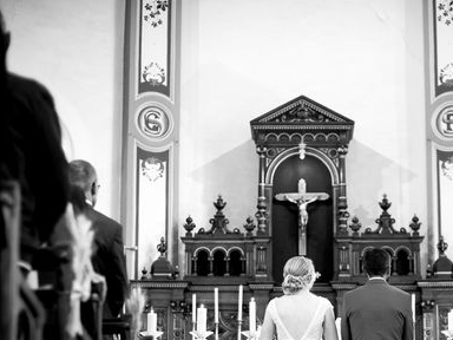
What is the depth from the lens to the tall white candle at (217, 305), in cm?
1023.8
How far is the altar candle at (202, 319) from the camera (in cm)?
1000.8
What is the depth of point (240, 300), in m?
10.691
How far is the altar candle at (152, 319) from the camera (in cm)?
968.8
